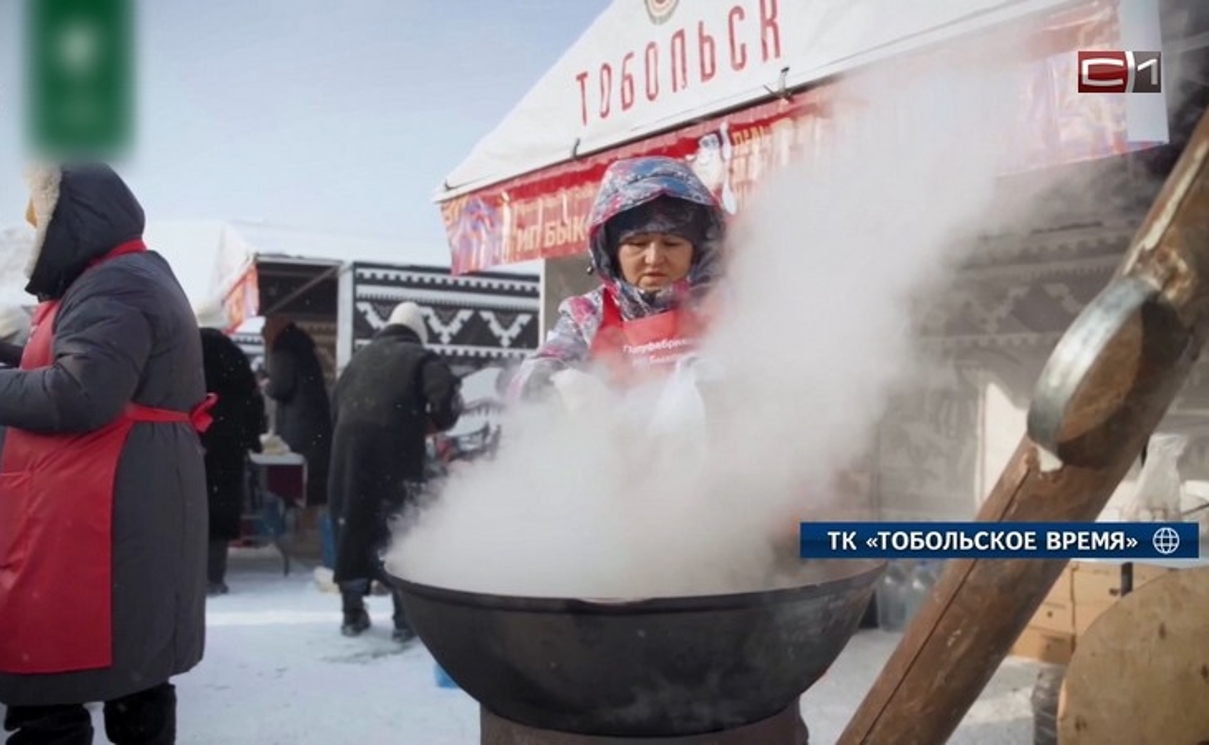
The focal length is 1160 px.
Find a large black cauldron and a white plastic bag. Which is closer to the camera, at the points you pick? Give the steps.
Large black cauldron: pixel (643, 653), depth ≈ 218.7 cm
White plastic bag: pixel (1158, 482), depth ≈ 383.9 cm
Depths: 218.7 < 383.9
Closer to the camera: large black cauldron
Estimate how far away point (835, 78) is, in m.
3.874
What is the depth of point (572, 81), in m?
5.420
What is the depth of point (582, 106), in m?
5.333
